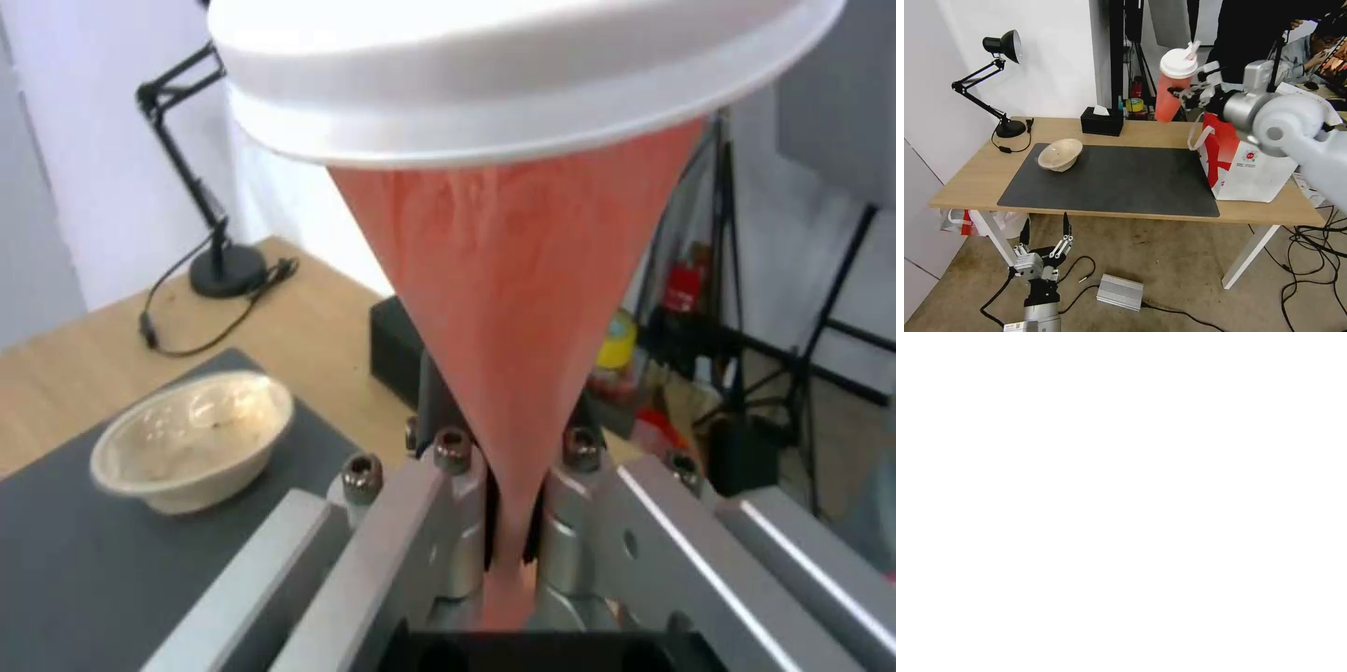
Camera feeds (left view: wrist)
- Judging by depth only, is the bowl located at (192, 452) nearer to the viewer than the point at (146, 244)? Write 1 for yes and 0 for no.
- 1
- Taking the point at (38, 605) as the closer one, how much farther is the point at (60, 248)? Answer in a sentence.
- The gap is 60 centimeters.
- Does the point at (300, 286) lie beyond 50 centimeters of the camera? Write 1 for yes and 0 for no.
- 1
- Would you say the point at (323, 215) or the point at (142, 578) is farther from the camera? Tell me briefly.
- The point at (323, 215), by depth.
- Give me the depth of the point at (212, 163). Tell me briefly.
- Close to 107 centimeters.
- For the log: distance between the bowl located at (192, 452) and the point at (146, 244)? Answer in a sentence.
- I get 74 centimeters.
